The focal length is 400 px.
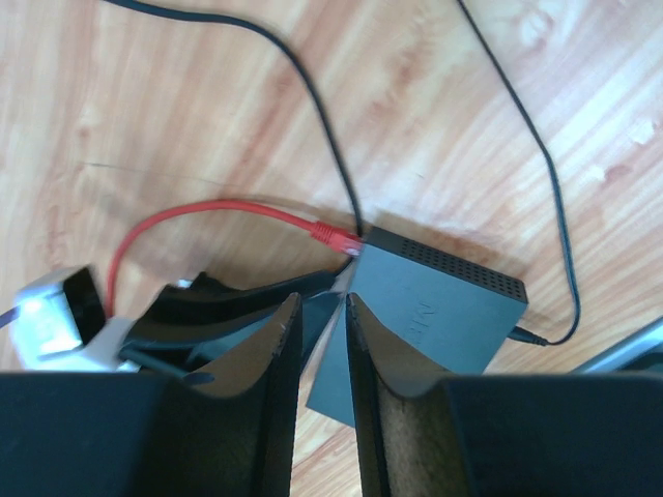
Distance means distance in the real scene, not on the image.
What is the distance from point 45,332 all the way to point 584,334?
31.8cm

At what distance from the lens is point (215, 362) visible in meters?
0.084

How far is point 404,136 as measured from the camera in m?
0.226

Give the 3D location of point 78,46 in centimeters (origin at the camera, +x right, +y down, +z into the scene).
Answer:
(-16.1, -13.0, 25.7)

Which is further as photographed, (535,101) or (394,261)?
(394,261)

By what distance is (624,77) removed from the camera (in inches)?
7.27

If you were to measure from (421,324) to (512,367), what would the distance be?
0.265ft

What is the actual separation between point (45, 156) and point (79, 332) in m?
0.166

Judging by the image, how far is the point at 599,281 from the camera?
9.09 inches

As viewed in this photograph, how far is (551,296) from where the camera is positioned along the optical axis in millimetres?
244

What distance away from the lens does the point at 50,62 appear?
0.881 ft

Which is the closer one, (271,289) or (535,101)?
(535,101)

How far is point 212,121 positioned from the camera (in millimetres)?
255

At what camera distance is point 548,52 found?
18.8cm

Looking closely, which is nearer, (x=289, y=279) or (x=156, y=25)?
(x=156, y=25)

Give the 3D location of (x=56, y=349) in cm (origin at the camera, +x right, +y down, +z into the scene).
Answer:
(-15.1, 5.7, 22.1)

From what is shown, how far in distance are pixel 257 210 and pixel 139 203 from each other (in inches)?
4.11

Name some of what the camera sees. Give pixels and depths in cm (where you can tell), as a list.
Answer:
- red cable (186, 208)
- switch (445, 312): 24.1 cm
